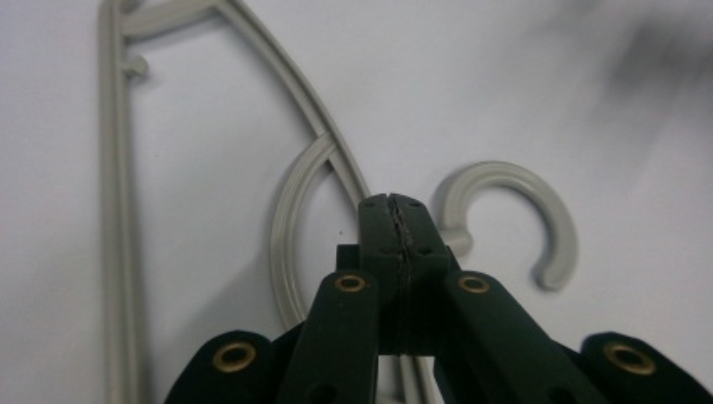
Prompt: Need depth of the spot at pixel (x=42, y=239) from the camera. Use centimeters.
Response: 13.8cm.

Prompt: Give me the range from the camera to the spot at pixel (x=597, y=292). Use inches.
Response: 6.3in.

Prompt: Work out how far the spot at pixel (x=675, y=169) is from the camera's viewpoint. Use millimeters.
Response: 199mm.

